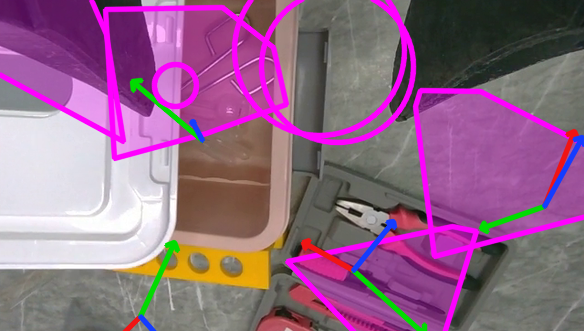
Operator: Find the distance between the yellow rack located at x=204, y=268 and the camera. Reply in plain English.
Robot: 36.8cm from the camera.
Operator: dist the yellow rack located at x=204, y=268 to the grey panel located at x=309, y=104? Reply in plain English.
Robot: That's roughly 19.4cm.
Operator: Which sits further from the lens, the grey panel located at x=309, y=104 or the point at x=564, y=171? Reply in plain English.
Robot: The farther one is the point at x=564, y=171.
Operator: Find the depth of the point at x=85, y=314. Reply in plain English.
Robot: It's about 51.9cm away.
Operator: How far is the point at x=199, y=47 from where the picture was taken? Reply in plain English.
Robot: It's 39.7cm away.
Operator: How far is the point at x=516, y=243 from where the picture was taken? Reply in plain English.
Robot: That's 40.8cm.
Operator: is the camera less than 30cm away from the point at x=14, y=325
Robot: no
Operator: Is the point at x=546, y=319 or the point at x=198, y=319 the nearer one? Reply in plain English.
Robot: Pretty sure it's the point at x=546, y=319.
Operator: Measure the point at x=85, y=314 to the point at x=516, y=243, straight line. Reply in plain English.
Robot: About 53.2cm, straight-line.
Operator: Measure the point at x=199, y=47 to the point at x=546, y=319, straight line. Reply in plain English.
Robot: Roughly 45.1cm.
